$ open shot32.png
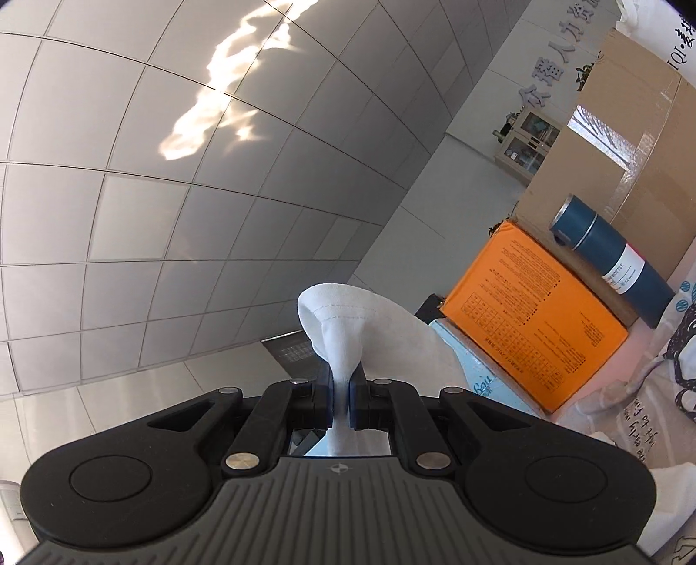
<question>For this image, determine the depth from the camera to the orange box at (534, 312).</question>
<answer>Its depth is about 45 centimeters.</answer>
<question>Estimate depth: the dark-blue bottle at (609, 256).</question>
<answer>Roughly 31 centimeters.</answer>
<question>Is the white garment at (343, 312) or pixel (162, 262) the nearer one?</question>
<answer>It looks like the white garment at (343, 312) is nearer.</answer>
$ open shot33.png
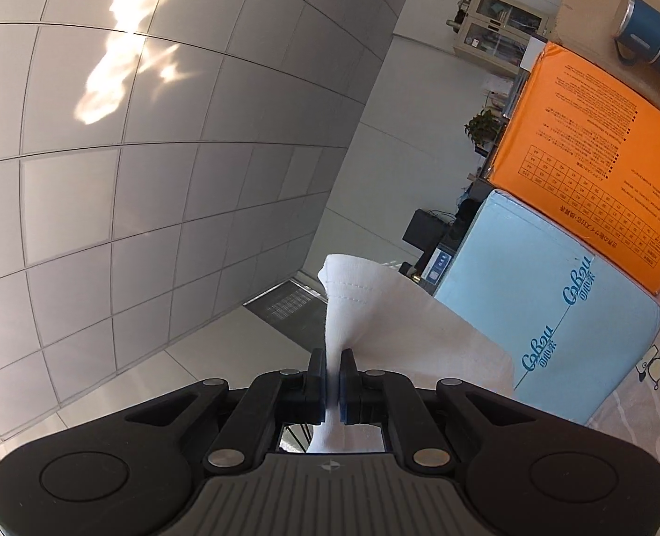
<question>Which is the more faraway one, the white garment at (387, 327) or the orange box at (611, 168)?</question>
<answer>Looks like the orange box.</answer>
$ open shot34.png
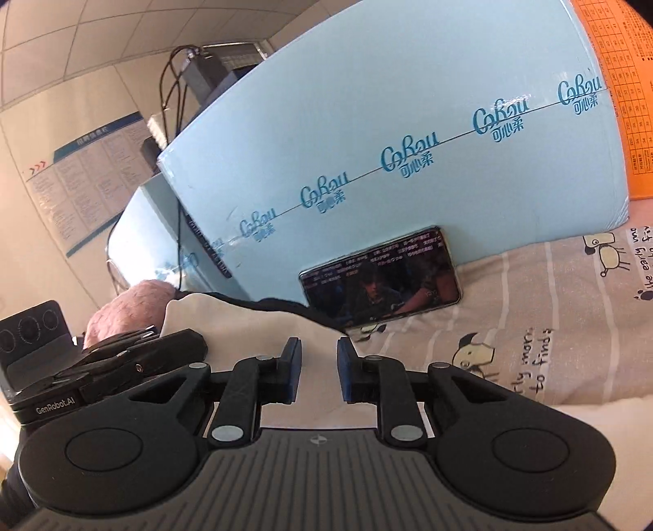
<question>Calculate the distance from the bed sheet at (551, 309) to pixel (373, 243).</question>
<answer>Looks like 18 centimeters.</answer>
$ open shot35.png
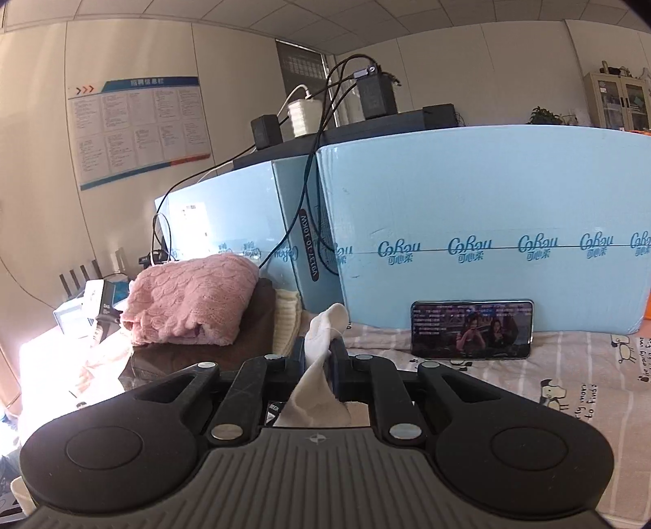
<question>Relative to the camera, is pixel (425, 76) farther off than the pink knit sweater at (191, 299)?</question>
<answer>Yes.</answer>
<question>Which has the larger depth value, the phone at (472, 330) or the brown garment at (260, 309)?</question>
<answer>I think the brown garment.</answer>
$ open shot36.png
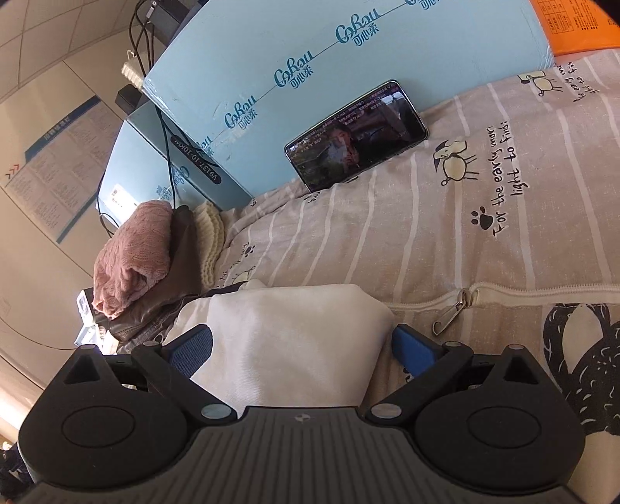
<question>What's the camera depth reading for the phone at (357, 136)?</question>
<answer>The camera is 30 centimeters from the phone at (357, 136).</answer>
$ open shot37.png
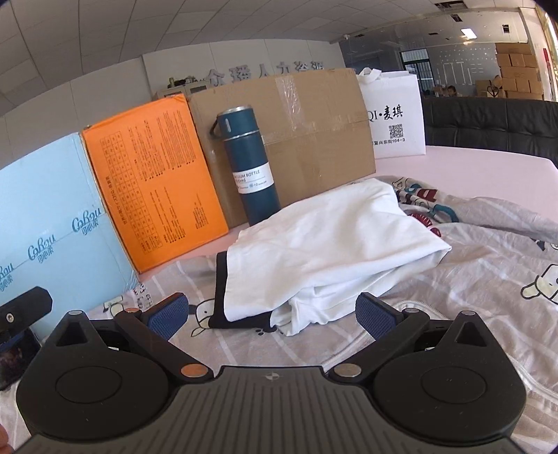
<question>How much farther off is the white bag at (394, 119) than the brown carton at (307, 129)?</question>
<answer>12 centimeters.</answer>
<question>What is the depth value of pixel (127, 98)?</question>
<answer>About 311 centimeters.</answer>
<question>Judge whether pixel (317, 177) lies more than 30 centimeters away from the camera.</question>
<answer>Yes.</answer>
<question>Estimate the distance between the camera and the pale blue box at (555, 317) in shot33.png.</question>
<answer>The pale blue box at (555, 317) in shot33.png sits about 32 centimeters away.</answer>
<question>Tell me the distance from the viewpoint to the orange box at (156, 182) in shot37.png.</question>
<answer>Looks like 42 centimeters.</answer>
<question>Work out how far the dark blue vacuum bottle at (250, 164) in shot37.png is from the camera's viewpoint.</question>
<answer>I'd say 42 centimeters.</answer>
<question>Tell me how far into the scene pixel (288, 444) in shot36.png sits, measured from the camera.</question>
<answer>Close to 5 centimeters.</answer>
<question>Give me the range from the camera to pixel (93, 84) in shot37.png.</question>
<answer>Somewhere near 274 centimeters.</answer>
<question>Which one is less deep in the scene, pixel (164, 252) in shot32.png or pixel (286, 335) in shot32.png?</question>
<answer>It's pixel (164, 252) in shot32.png.</answer>
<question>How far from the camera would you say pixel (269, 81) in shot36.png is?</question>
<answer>29 centimeters or so.</answer>
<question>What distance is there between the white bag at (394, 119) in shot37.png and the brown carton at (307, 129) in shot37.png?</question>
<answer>Around 32 centimeters.</answer>
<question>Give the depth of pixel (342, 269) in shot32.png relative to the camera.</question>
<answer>It's roughly 439 centimeters from the lens.</answer>
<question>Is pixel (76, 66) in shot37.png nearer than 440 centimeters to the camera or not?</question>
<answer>Yes.</answer>
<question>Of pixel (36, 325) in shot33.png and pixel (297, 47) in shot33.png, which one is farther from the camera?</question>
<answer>Looks like pixel (297, 47) in shot33.png.</answer>
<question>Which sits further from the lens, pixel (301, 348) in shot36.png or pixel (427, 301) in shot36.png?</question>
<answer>Pixel (427, 301) in shot36.png is the more distant one.</answer>
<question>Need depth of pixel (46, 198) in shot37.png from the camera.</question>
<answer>About 27 centimeters from the camera.</answer>
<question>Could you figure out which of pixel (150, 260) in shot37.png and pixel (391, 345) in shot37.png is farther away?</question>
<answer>That's pixel (150, 260) in shot37.png.</answer>
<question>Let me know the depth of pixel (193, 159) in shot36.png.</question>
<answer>Pixel (193, 159) in shot36.png sits about 44 centimeters away.</answer>
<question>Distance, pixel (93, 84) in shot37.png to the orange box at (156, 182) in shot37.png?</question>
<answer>It's about 395 centimeters.</answer>
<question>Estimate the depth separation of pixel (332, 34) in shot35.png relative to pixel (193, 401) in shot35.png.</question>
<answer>About 284 centimeters further away.</answer>
